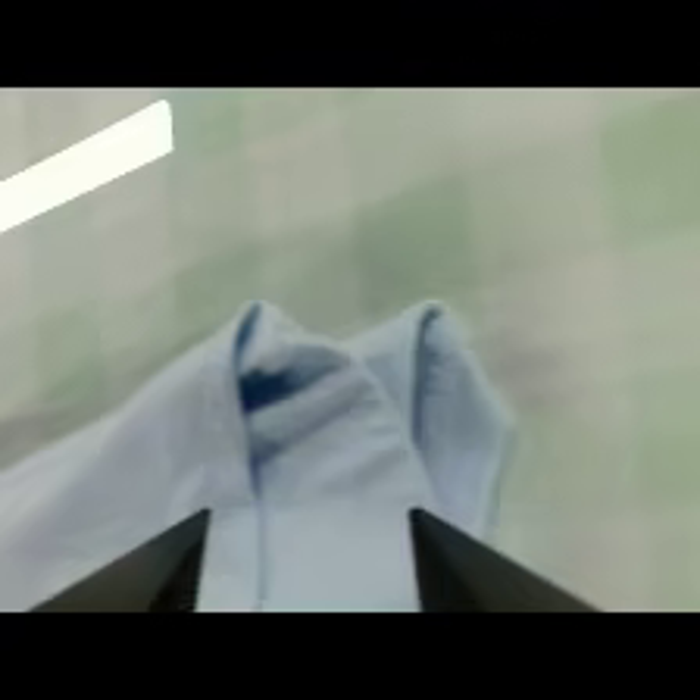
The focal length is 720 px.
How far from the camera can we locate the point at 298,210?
257 millimetres

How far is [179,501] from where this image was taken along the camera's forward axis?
0.921ft

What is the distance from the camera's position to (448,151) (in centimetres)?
23.1

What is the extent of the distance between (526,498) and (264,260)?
12.4cm

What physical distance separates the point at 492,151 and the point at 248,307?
0.329 ft

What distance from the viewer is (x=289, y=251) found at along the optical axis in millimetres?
258

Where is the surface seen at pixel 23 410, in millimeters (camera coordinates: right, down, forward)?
(-123, 9, 315)

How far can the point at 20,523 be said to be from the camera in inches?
12.26

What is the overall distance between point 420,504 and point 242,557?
0.073 meters

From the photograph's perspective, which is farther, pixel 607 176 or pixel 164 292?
pixel 164 292

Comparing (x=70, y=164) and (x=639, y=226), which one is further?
(x=70, y=164)

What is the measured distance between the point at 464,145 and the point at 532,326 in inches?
2.50

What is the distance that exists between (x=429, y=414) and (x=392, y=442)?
0.016 m

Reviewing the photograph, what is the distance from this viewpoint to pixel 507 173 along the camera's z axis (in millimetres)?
220

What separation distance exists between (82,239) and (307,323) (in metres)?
0.118

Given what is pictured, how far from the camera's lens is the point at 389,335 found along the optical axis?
9.55 inches

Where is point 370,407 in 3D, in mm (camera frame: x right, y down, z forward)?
(23, 6, 244)

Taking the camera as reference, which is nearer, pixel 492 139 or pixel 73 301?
pixel 492 139

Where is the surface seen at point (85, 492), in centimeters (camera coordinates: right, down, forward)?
(-9.1, 4.3, 29.9)

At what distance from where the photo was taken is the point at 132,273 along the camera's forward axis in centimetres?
29.2

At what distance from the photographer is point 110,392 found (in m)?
0.292
